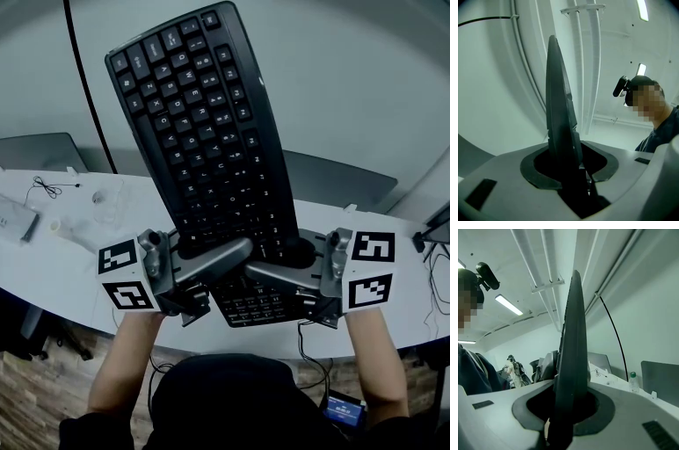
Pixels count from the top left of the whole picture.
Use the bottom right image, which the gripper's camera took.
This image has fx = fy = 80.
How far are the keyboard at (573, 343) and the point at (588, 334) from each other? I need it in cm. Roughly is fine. roughly 175 cm
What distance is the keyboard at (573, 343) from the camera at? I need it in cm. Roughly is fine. roughly 9 cm
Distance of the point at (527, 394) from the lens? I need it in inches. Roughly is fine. roughly 2 in
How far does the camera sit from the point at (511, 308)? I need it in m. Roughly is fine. roughly 1.66 m
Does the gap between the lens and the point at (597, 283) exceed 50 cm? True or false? true
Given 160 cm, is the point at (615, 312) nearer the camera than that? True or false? true
